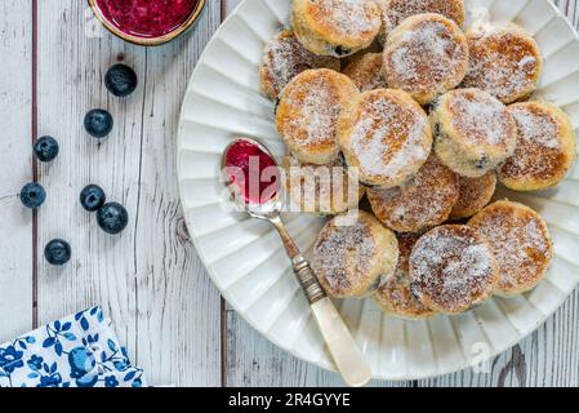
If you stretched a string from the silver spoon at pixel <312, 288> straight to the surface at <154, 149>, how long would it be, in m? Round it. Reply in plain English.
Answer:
That's roughly 0.12 m.
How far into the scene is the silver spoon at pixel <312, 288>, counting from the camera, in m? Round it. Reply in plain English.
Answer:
0.56 m from the camera.
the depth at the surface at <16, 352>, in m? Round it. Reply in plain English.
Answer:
About 0.60 m from the camera.
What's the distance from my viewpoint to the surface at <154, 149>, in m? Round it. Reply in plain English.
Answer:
0.60 m or so.
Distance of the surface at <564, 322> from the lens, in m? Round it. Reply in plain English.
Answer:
Estimated at 0.60 m.
